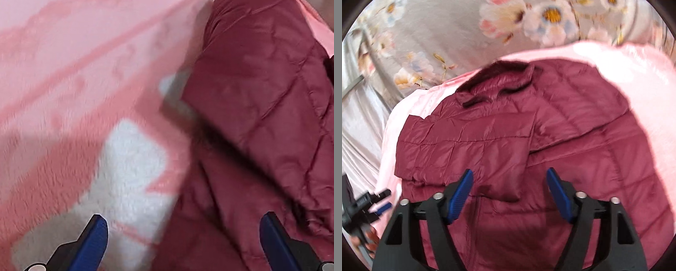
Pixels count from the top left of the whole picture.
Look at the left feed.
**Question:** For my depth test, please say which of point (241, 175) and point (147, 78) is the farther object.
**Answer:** That would be point (147, 78).

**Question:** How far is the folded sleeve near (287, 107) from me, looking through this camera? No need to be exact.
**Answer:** I'd estimate 18 centimetres.

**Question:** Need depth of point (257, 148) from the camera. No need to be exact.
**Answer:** Looks like 16 centimetres.

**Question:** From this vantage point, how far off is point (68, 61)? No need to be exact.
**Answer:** Close to 18 centimetres.

